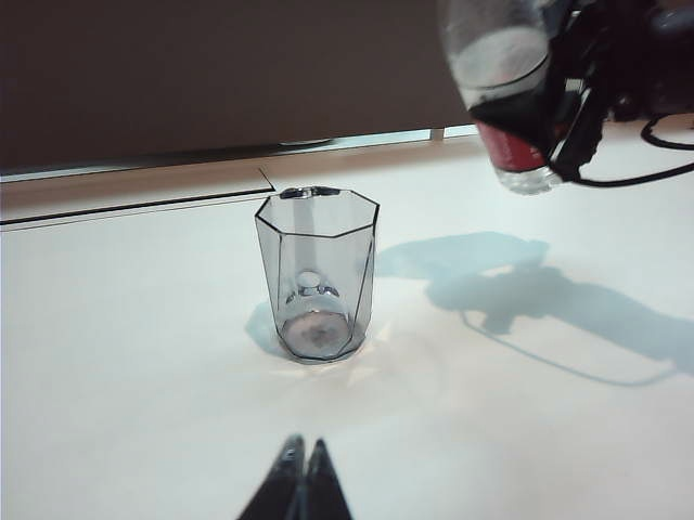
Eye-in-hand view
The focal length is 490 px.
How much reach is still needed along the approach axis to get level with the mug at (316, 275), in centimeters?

approx. 19.6 cm

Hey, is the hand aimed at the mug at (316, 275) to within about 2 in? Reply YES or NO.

NO

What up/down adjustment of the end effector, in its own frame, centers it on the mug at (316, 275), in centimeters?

down by 7.5 cm

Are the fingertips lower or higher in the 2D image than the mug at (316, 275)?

lower

